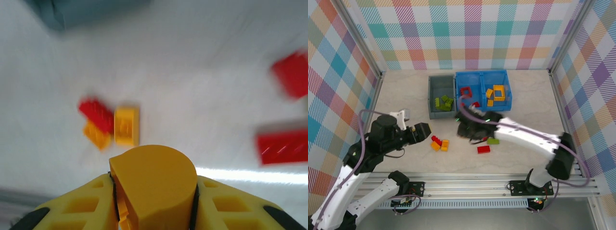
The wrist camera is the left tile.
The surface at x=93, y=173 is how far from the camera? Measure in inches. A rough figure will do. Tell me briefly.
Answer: The surface at x=93, y=173 is at a depth of 13 in.
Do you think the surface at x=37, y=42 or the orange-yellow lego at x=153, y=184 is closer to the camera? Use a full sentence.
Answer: The surface at x=37, y=42 and the orange-yellow lego at x=153, y=184 differ in depth, and the closer of them is the orange-yellow lego at x=153, y=184.
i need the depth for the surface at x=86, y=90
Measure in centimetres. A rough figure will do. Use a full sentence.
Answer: From the lens, the surface at x=86, y=90 is about 32 cm away.
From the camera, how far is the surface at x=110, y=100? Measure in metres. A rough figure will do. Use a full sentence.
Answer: The camera is separated from the surface at x=110, y=100 by 0.30 m.
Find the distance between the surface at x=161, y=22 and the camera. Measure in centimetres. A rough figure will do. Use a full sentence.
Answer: The surface at x=161, y=22 lies at roughly 26 cm from the camera.
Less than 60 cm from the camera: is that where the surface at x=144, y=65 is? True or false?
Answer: True.
